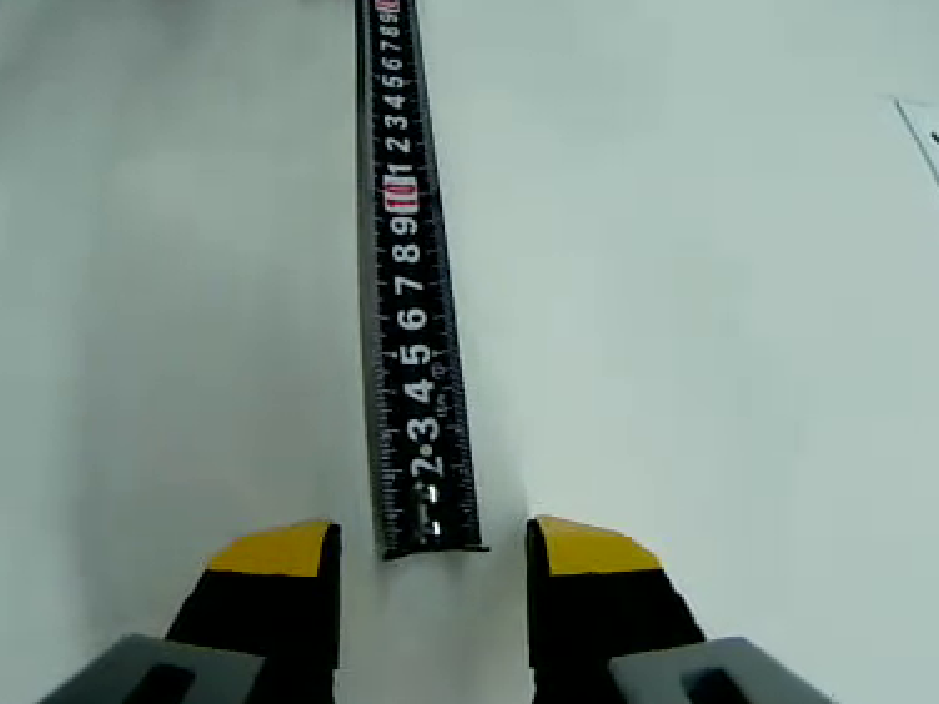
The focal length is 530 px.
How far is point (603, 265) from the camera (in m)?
0.164
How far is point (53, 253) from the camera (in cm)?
15.8
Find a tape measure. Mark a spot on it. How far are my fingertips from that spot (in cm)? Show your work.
Where the fingertips would meet: pixel (456, 517), depth ≈ 12.5 cm
Tape measure: pixel (423, 470), depth ≈ 12.2 cm
Ahead = object depth - fingertip depth = 12.2 - 12.5 = -0.3 cm
Right of the fingertips ≈ -0.8 cm
Down from the fingertips ≈ -1.5 cm
Total distance = sqrt(ahead^2 + right^2 + down^2) = sqrt((-0.3)^2 + (-0.8)^2 + (-1.5)^2) = 1.7 cm
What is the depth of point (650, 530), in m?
0.131
